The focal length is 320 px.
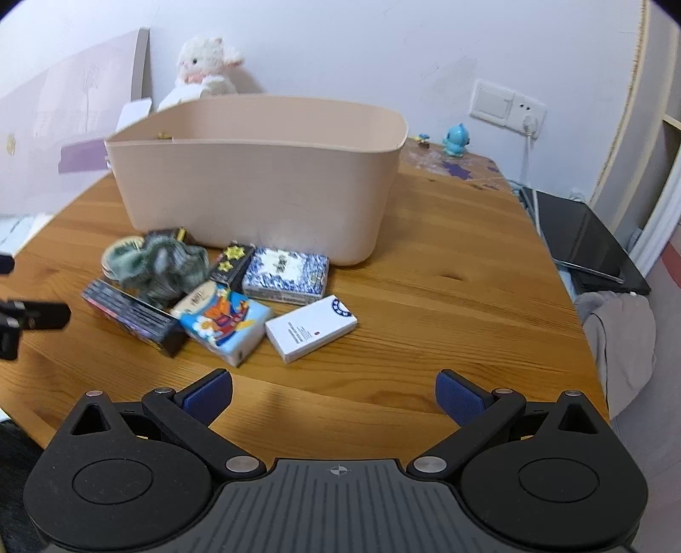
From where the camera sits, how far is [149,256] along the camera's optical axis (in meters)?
0.194

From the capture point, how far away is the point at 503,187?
50.3 cm

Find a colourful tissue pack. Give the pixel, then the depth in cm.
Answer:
[226, 323], 20.9 cm

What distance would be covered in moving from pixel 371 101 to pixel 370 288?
1.701ft

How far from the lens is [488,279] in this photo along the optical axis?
307 mm

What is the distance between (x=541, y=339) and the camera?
0.255 m

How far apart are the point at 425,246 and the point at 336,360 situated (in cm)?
17.8

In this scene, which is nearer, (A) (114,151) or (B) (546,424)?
(B) (546,424)

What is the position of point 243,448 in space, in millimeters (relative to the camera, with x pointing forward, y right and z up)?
(172, -58, -90)

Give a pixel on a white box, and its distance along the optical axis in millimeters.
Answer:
[311,328], 224 millimeters

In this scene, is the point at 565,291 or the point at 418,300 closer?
the point at 418,300

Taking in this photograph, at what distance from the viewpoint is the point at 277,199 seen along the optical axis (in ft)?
0.763

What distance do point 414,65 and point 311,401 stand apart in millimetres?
654

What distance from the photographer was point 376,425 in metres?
0.192

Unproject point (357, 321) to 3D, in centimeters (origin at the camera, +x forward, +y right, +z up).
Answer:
(23.4, 1.3, -1.7)

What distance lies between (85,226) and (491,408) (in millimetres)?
473

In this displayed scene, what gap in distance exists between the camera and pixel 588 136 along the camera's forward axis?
507 millimetres

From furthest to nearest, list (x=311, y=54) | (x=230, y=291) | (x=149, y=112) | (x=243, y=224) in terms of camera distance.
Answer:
(x=311, y=54) > (x=149, y=112) > (x=243, y=224) > (x=230, y=291)

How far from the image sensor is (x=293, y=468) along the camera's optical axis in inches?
2.22
